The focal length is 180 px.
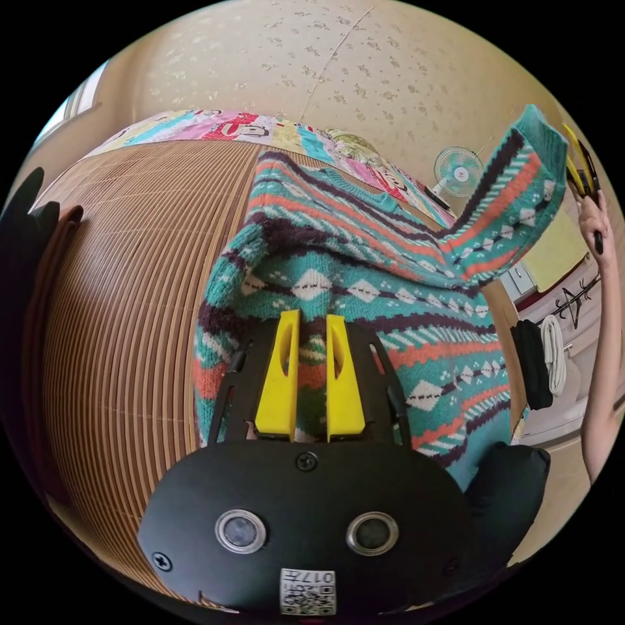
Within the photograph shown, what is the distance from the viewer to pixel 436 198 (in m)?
1.099

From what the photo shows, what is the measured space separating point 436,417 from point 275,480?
244 millimetres

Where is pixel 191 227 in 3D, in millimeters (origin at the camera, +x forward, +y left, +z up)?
(200, 169, 126)

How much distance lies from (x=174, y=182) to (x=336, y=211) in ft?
1.030

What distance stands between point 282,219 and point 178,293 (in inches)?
5.72

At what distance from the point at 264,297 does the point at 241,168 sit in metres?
0.360

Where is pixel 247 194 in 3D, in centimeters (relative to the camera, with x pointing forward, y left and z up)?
(27.1, 12.0, 22.1)

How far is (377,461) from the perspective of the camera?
0.150 ft

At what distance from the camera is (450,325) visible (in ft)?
0.904

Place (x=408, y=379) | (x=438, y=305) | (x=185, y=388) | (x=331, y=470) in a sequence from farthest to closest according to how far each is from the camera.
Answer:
(x=438, y=305) → (x=408, y=379) → (x=185, y=388) → (x=331, y=470)

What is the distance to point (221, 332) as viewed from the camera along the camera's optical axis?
0.130 m

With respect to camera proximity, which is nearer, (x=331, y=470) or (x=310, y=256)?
(x=331, y=470)

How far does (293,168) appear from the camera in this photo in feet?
0.945

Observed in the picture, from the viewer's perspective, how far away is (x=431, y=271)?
13.11 inches

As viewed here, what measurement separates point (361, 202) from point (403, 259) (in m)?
0.174

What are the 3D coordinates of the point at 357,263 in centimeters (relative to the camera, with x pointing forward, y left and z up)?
(26.0, -6.3, 8.1)

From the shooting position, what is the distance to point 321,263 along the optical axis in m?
0.213

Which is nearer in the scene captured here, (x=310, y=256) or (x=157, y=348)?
(x=157, y=348)

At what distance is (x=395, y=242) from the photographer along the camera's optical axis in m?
0.336

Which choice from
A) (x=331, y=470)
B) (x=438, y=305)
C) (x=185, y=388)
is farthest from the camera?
(x=438, y=305)

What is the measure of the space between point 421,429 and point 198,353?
258 mm

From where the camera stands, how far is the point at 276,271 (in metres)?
0.197

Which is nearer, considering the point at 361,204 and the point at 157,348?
the point at 157,348
